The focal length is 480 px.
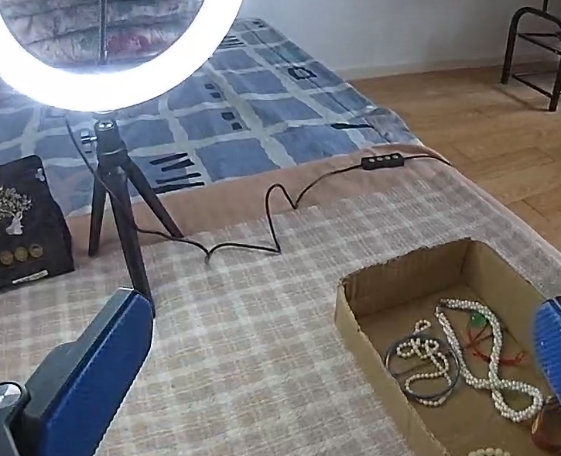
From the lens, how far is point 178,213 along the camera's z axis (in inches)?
24.94

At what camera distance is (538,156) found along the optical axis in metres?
1.412

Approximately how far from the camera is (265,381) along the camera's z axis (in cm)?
42.7

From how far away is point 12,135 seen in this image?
0.866 meters

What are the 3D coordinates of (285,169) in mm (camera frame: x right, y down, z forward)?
(7, -87, 713)

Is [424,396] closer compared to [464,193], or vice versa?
[424,396]

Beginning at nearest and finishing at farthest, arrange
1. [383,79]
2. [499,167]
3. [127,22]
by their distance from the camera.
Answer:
[127,22] → [499,167] → [383,79]

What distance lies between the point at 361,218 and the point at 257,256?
150 mm

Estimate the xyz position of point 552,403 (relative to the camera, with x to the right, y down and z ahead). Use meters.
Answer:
(0.226, 0.161, 0.345)

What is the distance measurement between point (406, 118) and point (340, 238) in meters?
1.176

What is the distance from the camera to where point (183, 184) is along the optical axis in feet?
2.367

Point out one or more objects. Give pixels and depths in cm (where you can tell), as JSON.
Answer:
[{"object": "shallow brown cardboard box", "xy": [399, 286], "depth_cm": 47.6}, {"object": "long white pearl necklace", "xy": [484, 364]}, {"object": "dark blue bangle", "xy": [426, 391]}, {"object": "pink checked blanket", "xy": [213, 372], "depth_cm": 43.6}]

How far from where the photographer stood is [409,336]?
1.454ft

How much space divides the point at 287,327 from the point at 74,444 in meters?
0.404

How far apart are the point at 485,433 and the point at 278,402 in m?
0.182

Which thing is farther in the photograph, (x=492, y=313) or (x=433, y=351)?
(x=492, y=313)

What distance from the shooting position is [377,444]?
1.207ft

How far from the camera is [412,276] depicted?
0.477 m
